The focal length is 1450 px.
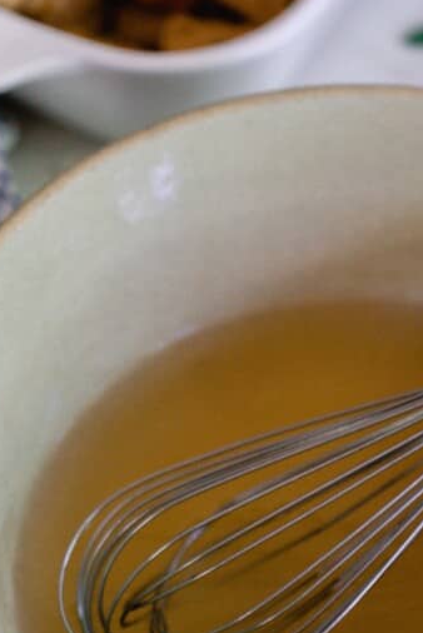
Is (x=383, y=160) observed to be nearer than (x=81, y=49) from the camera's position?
Yes

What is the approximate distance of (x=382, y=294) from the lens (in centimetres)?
68

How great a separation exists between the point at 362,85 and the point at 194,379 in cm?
15

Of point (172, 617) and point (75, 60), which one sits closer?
point (172, 617)

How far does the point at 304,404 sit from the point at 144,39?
0.28 m

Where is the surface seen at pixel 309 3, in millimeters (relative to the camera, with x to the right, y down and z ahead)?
(51, -163, 763)

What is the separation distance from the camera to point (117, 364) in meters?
0.65

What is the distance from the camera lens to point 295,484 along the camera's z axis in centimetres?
63

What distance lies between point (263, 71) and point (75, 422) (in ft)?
0.78

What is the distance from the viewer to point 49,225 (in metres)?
0.58

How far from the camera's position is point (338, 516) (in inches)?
22.9

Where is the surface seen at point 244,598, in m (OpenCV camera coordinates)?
(0.01, 0.11, 0.59)

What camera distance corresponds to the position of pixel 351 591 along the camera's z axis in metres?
0.57

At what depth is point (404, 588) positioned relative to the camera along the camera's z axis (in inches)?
23.2

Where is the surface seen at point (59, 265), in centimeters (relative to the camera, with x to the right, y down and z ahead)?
(-6, -2, 60)

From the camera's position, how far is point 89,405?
0.64m

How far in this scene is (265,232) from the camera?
654 millimetres

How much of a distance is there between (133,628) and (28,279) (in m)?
0.15

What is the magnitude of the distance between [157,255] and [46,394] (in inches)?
3.2

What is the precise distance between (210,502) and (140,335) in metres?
0.09
